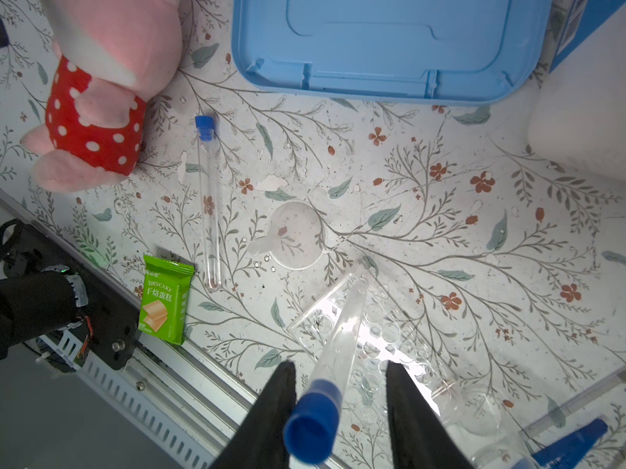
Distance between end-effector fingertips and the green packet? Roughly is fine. 25 centimeters
